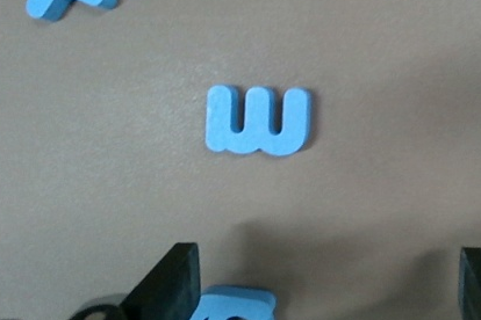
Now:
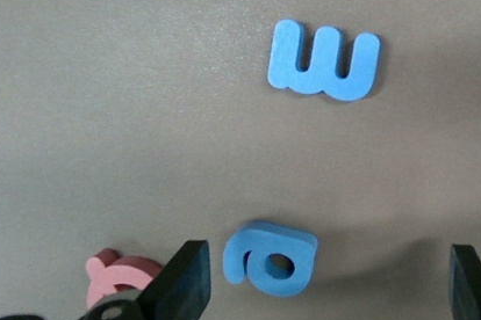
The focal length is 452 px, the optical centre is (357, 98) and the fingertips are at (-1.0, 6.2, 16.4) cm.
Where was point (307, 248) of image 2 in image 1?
[263, 307]
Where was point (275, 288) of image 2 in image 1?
out of view
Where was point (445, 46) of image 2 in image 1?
[373, 89]
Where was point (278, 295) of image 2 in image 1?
out of view
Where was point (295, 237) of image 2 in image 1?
[251, 297]
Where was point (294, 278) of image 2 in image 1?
out of view
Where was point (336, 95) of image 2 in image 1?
[273, 151]
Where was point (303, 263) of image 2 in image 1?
out of view
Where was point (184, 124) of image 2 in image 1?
[133, 198]
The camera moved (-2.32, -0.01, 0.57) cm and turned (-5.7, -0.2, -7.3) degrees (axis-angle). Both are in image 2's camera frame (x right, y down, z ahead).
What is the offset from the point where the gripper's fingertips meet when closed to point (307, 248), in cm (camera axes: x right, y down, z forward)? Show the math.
Match in image 1: (263, 307)
Lens distortion: small
Corrected for the turn = (263, 307) rotated by (5.7, 0.2, 7.3) degrees = (246, 242)
Shift in x = 246 − 307 = -61 px
Pixels from centre = 246 − 357 = -111 px
Depth = (focal length × move right − pixels from centre × move ahead) / shift = (452 × (-2.32) − (-111) × 0.57) / (-61) = (-1048.64 − (-63.27)) / (-61) = -985.37 / (-61) = 16.2 cm
Right of the camera = (x − centre x) × depth / focal length = (307 − 357) × 16.2 / 452 = -1.8 cm
Down from the camera = (y − centre y) × depth / focal length = (248 − 98) × 16.2 / 452 = 5.4 cm
From the fingertips = (right, down, depth) − fingertips = (-1.8, 5.4, 16.2) − (-1.0, 6.2, 16.4) = (-0.8, -0.8, -0.2) cm
If I closed now, would that point be between the fingertips? yes
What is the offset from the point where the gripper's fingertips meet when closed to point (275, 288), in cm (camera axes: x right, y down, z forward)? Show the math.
Match in image 1: out of view, so can't triangulate
Estimated depth ≈ 16.4 cm
Right of the camera = (x − centre x) × depth / focal length = (275 − 357) × 16.4 / 452 = -3.0 cm
Down from the camera = (y − centre y) × depth / focal length = (288 − 98) × 16.4 / 452 = 6.9 cm
From the fingertips = (right, down, depth) − fingertips = (-3.0, 6.9, 16.4) − (-1.0, 6.2, 16.4) = (-2.0, 0.7, 0.0) cm
If I closed now, would that point be between the fingertips? yes
